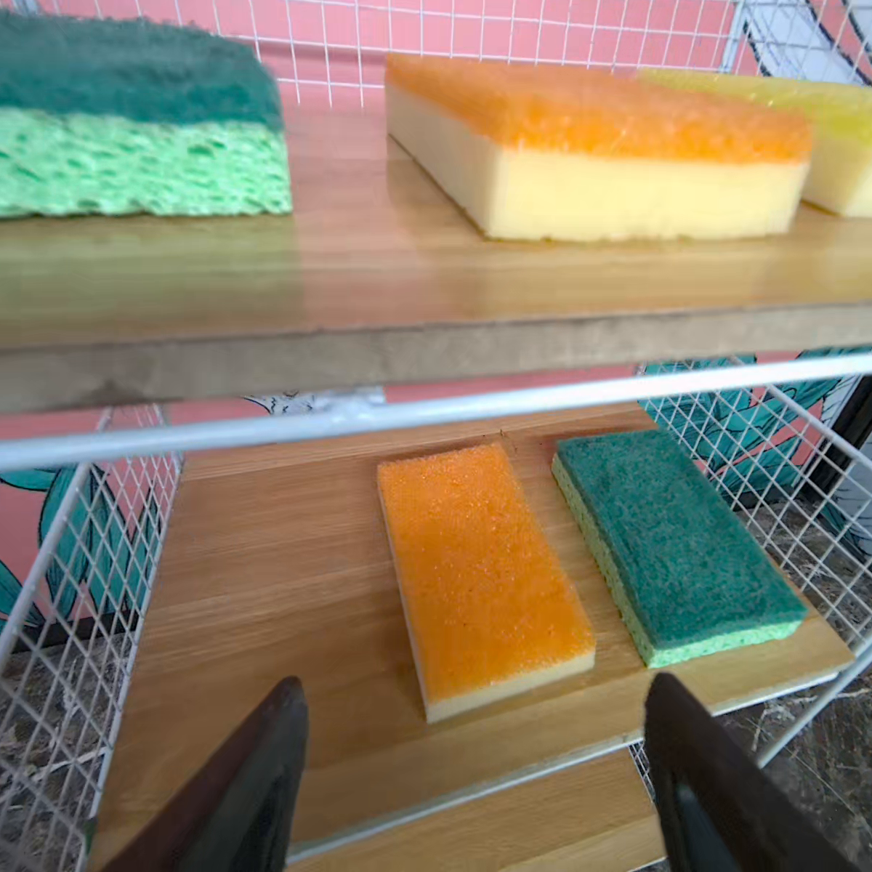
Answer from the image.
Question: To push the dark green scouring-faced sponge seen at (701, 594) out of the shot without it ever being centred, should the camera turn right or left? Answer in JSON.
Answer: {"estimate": "left"}

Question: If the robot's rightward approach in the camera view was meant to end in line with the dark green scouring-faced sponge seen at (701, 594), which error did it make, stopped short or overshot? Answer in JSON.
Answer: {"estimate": "stopped short"}

